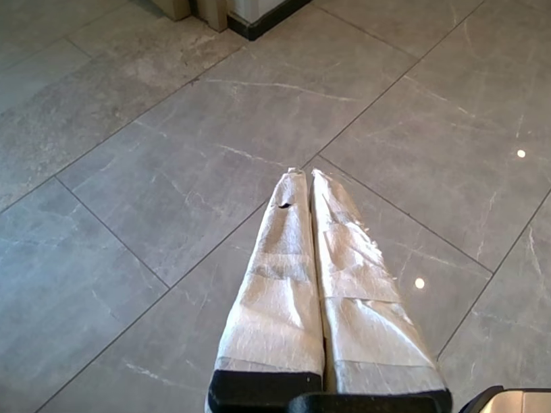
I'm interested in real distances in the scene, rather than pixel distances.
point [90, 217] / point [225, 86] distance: 0.446 m
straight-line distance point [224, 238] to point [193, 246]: 0.060 m
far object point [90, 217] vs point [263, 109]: point [263, 109]
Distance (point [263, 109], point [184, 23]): 0.397 m
